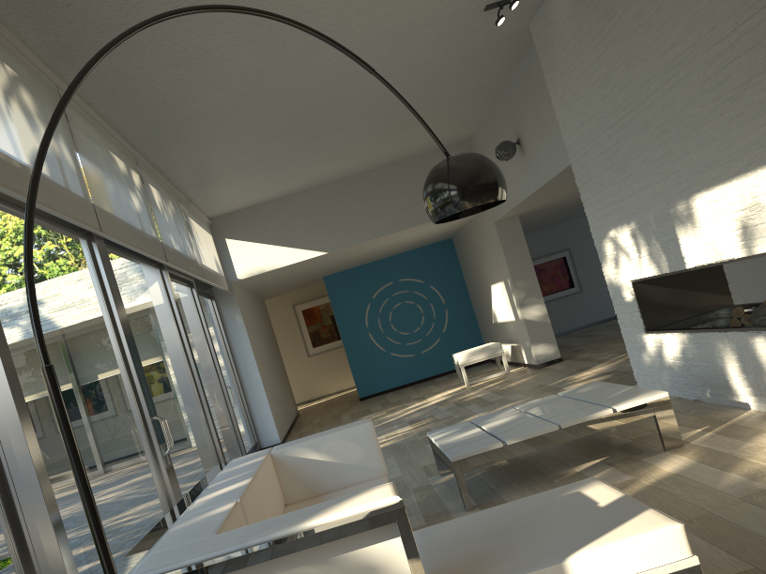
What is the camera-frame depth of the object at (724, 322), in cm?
540.5
